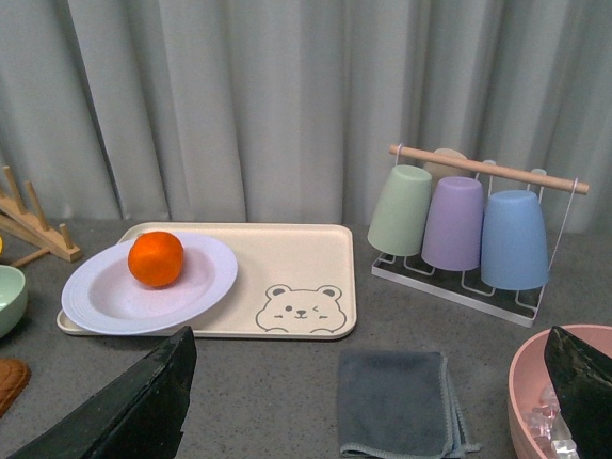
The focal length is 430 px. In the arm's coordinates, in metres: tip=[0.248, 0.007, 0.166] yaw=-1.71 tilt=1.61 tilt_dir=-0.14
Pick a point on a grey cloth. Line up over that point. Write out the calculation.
Grey cloth: at (396, 401)
Where the gripper would land: below the picture
Gap right in the picture ≈ 0.059 m
Gap up in the picture ≈ 0.229 m
Picture right, in the arm's axes = (cos(yaw), sin(yaw)) = (cos(-1.71), sin(-1.71)) = (-0.139, -0.990)
Picture up, in the arm's axes = (-sin(yaw), cos(yaw)) = (0.990, -0.139)
Move = gap right × picture right + gap up × picture up = 0.059 × (-0.139, -0.990) + 0.229 × (0.990, -0.139) = (0.219, -0.090) m
Target = tip + move = (0.248, 0.007) + (0.219, -0.090) = (0.467, -0.083) m
Distance to move = √(0.219² + (-0.090)²) = 0.237 m
Lined up already (within 0.02 m)? 0.237 ≥ 0.02, so no
